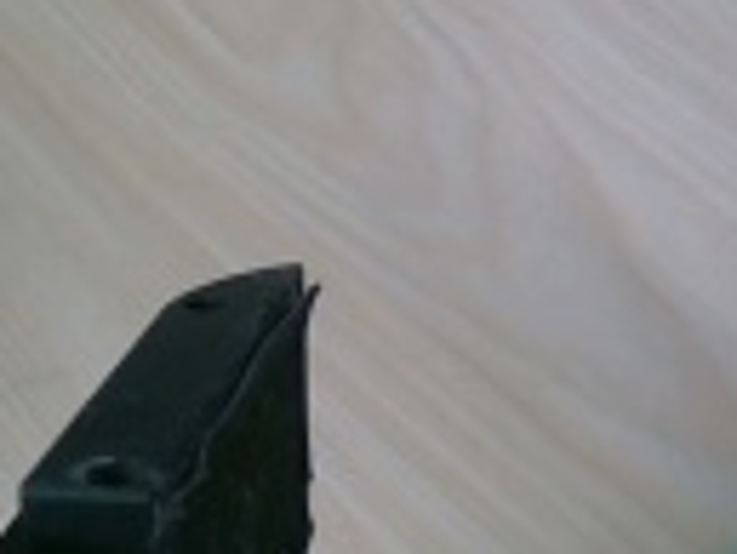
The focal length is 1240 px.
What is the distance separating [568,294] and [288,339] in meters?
0.119

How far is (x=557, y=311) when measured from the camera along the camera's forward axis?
206 millimetres

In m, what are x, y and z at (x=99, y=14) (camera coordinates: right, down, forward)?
(-0.056, -0.056, 0.271)

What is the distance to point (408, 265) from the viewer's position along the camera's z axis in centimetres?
21.9

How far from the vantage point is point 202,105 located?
25.0 centimetres

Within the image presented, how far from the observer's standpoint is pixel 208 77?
0.829ft

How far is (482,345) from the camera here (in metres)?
0.208

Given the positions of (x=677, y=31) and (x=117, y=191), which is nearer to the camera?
(x=677, y=31)

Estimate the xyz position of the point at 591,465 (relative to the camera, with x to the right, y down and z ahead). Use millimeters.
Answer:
(35, 30, 193)

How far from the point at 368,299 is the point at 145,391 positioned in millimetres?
138

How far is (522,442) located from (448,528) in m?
0.018

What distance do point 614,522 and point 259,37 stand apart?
0.123 meters

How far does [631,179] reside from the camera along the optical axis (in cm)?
21.1

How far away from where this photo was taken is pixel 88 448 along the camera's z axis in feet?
0.248

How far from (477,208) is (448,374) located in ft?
0.102

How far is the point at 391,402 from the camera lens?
210mm

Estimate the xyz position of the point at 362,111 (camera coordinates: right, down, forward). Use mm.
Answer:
(0, -31, 236)

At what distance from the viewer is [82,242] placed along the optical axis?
0.807 ft

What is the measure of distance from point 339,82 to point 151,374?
163mm
